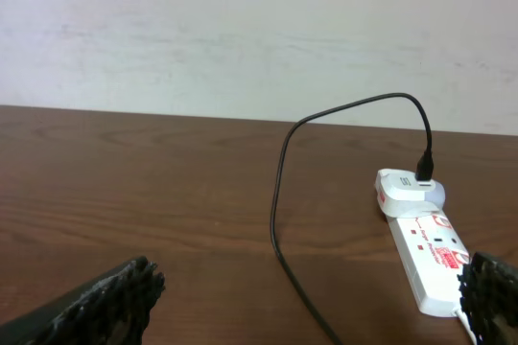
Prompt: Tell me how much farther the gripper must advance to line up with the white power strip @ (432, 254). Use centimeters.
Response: 17

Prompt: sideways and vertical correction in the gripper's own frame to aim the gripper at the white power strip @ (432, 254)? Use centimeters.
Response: right 12; down 13

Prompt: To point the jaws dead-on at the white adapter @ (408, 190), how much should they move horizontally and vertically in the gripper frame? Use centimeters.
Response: right 11; down 9

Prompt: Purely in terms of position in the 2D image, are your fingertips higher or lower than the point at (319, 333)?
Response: higher

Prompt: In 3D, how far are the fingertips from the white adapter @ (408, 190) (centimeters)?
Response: 27

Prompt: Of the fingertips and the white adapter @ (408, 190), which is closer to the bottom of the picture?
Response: the fingertips

